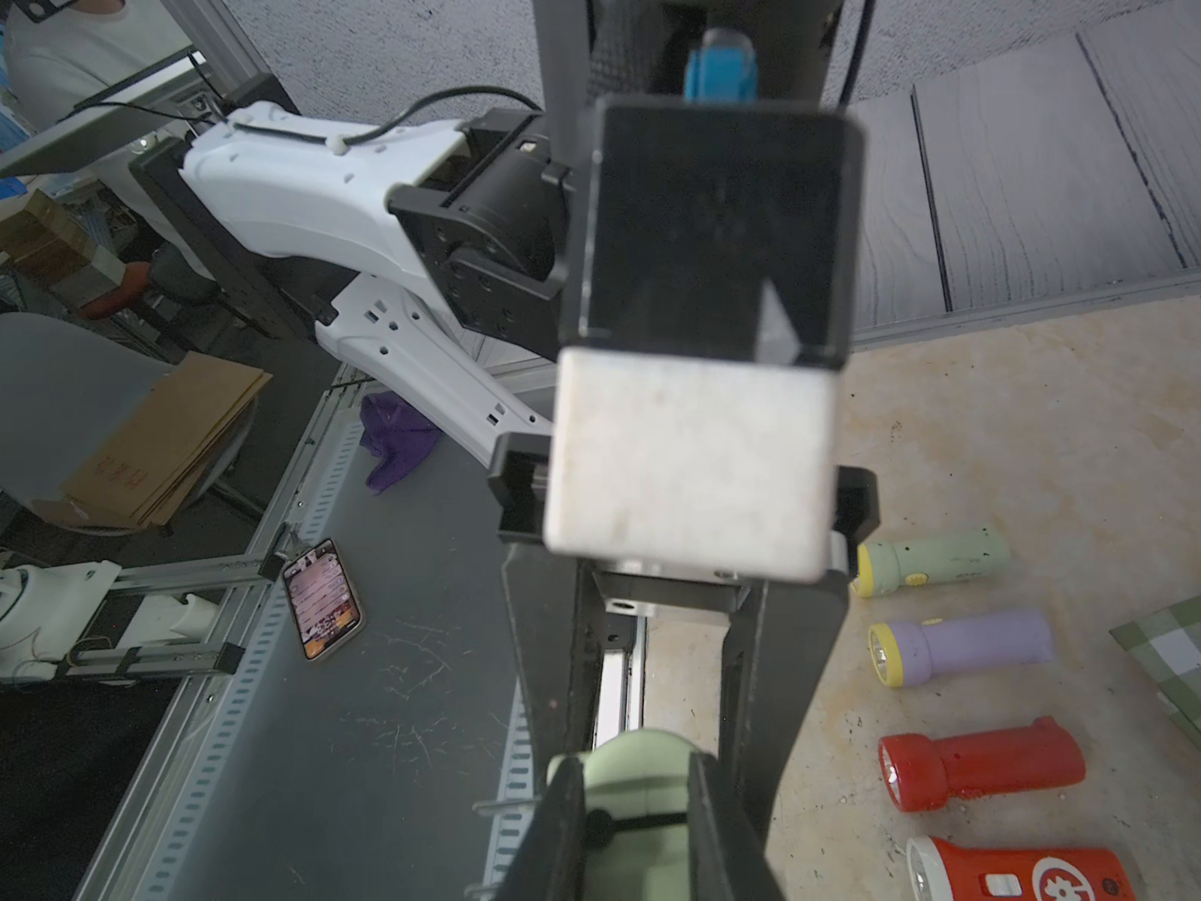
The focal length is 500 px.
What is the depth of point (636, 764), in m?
0.098
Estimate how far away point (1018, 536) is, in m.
0.436
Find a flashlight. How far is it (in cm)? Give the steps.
Position in the image: (1003, 761)
Edges: (884, 777), (1077, 745)
Apparent size = sqrt((1077 - 884)^2 + (777 - 745)^2) = 196 px
Actual size: about 12.7 cm
Distance = focal length * actual size / apparent size = 500 * 12.7 / 196 = 32.4 cm
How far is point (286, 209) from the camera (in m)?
0.253
